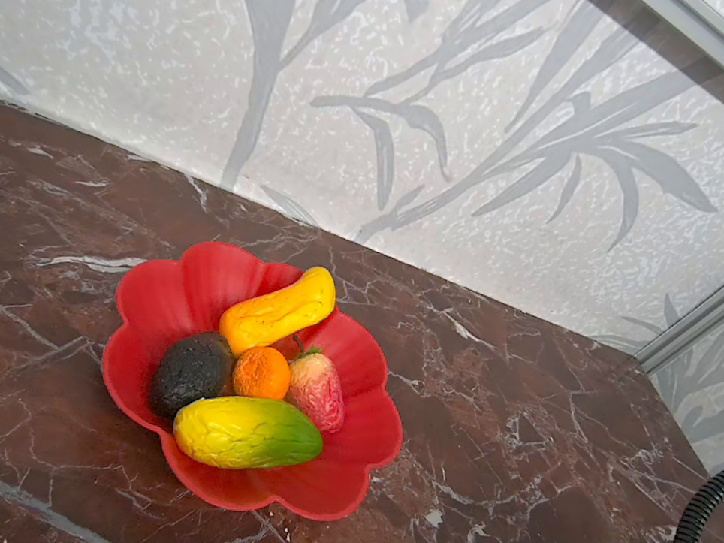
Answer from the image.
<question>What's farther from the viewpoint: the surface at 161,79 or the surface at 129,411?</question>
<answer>The surface at 161,79</answer>
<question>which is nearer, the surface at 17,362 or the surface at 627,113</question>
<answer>The surface at 17,362</answer>
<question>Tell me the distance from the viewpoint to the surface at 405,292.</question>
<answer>69.4cm</answer>
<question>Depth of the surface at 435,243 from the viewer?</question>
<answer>78.4cm</answer>
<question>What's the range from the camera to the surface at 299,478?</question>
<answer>37.6cm</answer>
